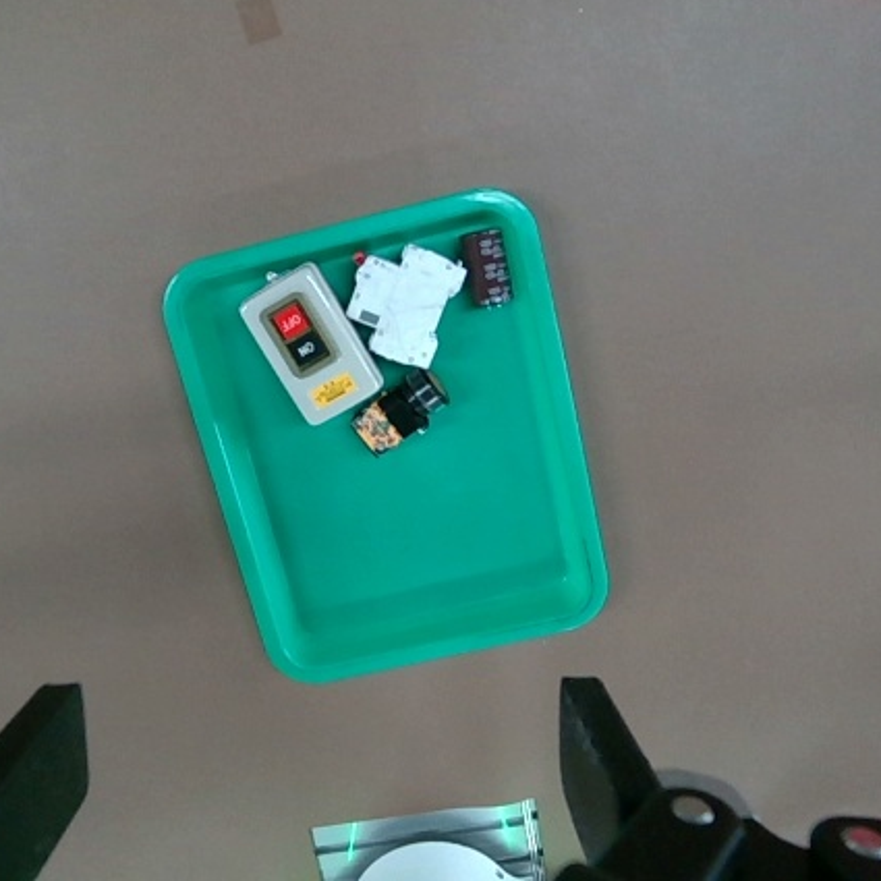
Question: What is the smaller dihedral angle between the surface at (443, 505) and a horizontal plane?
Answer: 0 degrees

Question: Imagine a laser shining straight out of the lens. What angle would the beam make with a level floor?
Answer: 72 degrees

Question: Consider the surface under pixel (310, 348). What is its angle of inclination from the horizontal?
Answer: 5 degrees

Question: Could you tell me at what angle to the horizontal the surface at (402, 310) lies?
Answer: 4 degrees

